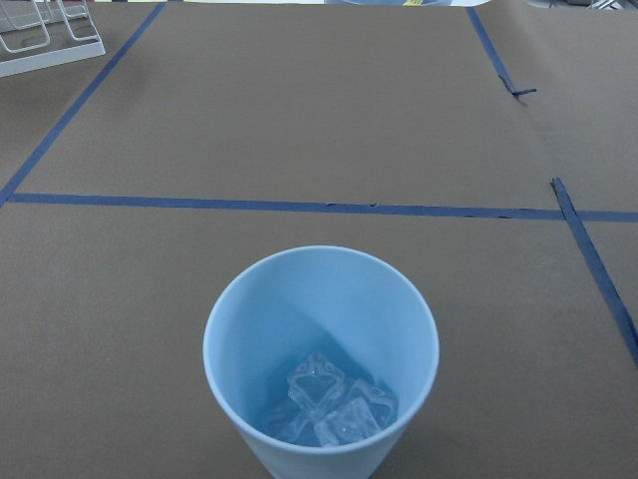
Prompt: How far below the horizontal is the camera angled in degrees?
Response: About 45 deg.

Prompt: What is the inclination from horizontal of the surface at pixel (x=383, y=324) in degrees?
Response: About 83 deg.

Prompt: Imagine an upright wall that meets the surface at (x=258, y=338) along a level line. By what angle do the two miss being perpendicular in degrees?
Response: About 77 deg.

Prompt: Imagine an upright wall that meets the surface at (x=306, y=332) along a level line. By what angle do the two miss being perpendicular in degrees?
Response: About 75 deg.

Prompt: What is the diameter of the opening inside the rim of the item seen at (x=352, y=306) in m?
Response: About 0.073 metres.

